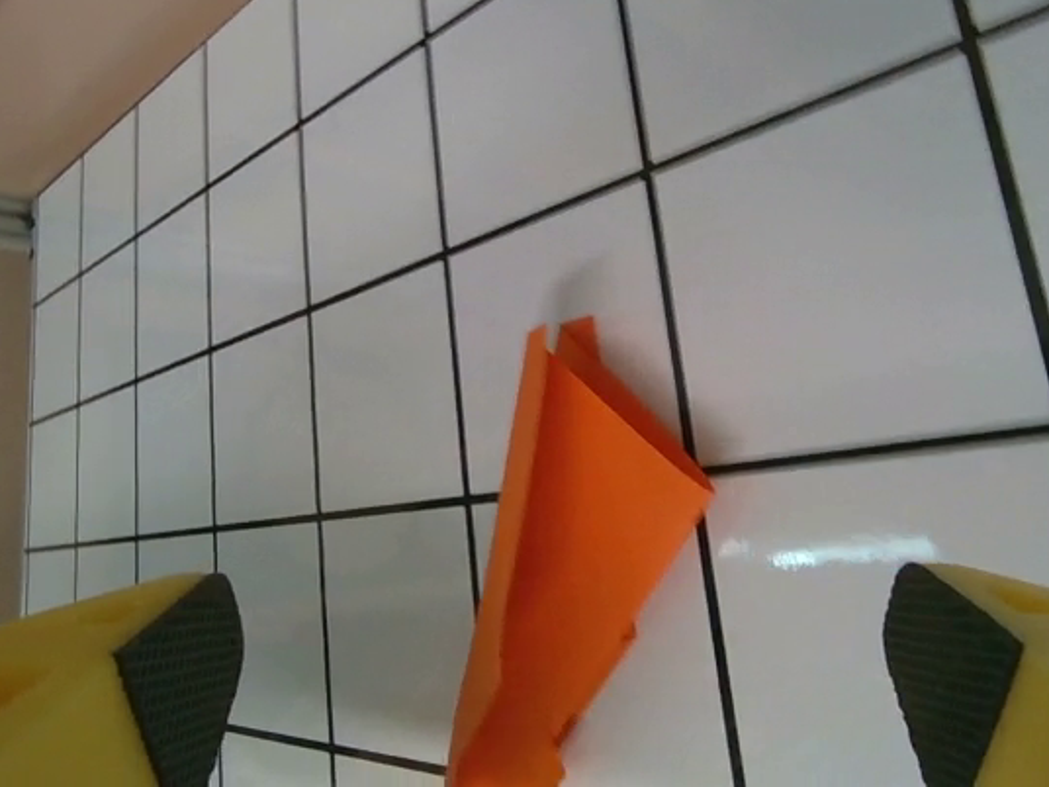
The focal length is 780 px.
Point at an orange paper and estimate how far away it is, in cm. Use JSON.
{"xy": [605, 498], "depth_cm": 23.8}
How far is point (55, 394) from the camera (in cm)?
59.8
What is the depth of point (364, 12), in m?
0.373
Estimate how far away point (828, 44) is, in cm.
22.2
